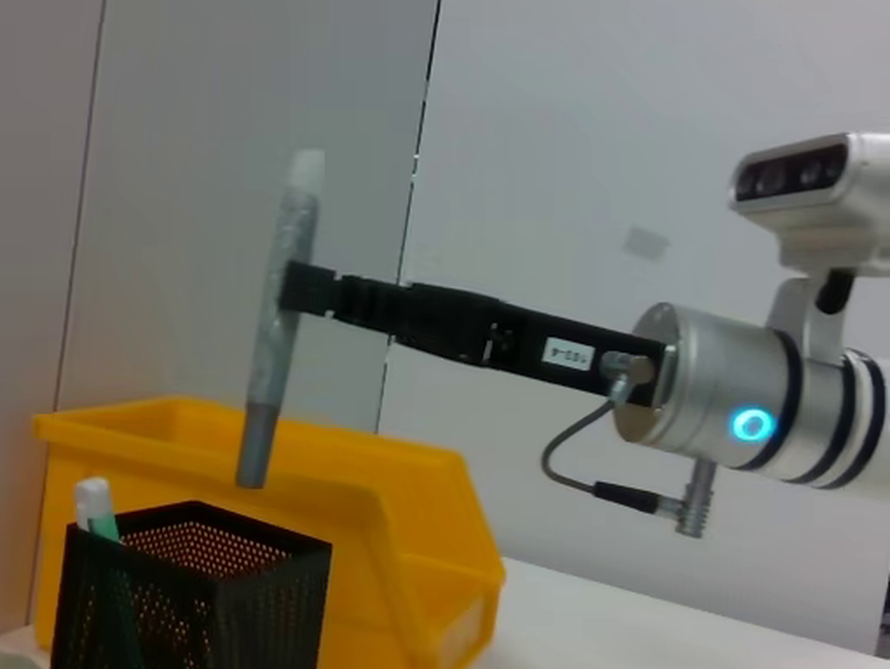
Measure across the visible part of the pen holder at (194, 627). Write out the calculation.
True size: about 9.8 cm
Edge pixels: (57, 607), (320, 642)
Apparent size = sqrt((320 - 57)^2 + (642 - 607)^2) = 265 px
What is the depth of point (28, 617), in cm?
57.4
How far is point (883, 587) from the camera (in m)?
0.77
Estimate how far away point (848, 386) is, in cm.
40.6
